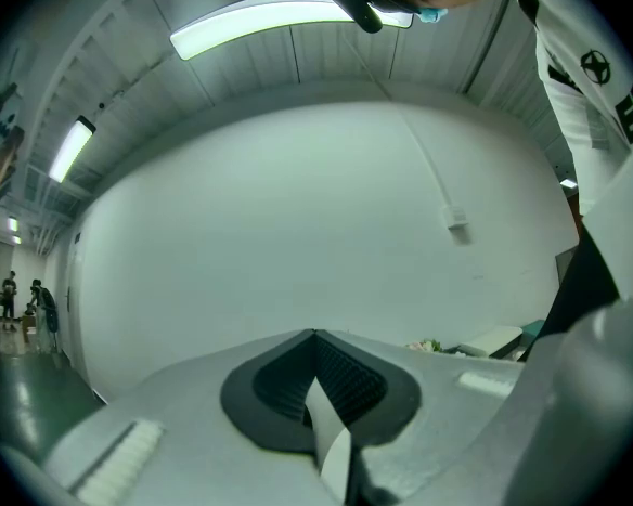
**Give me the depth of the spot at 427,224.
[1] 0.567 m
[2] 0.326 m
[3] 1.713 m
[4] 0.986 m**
1

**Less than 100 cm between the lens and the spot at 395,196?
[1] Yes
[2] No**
1

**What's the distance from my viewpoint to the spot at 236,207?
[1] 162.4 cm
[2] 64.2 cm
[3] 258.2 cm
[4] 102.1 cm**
2

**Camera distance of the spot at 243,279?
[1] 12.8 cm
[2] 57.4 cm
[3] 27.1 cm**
2

